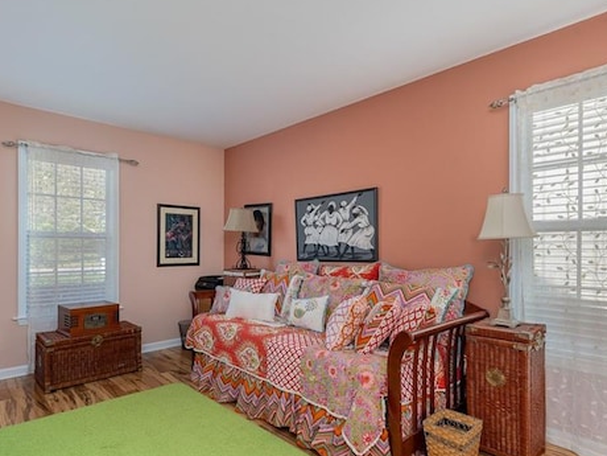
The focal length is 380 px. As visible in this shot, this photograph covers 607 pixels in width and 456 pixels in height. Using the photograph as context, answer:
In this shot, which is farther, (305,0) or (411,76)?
(411,76)

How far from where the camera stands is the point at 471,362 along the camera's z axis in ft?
7.36

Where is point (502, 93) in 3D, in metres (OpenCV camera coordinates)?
(1.27, -0.87, 2.63)

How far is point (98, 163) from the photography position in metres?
3.59

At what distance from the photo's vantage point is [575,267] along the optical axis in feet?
7.63

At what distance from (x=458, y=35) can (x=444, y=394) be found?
2138 millimetres

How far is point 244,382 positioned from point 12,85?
9.50 feet

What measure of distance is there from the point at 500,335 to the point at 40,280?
3.62 m

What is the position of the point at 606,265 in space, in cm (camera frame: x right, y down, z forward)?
(163, 21, 224)

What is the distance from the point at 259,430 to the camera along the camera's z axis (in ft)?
7.62

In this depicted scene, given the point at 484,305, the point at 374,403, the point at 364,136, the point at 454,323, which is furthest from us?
the point at 364,136

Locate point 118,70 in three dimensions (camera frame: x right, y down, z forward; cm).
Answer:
(-135, -113, 263)

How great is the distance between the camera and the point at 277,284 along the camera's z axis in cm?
330

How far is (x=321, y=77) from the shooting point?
115 inches

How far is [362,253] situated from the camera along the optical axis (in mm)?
3320

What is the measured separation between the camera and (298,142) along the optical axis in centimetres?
395

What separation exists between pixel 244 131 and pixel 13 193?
7.60 feet

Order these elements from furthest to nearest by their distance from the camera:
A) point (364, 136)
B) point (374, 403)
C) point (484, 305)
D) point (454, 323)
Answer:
1. point (364, 136)
2. point (484, 305)
3. point (454, 323)
4. point (374, 403)

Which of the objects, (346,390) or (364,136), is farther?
(364,136)

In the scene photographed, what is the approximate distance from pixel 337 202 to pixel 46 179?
8.82 feet

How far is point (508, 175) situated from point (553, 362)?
1.16 metres

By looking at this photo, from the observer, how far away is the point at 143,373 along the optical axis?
10.7ft

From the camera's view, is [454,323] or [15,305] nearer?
[454,323]
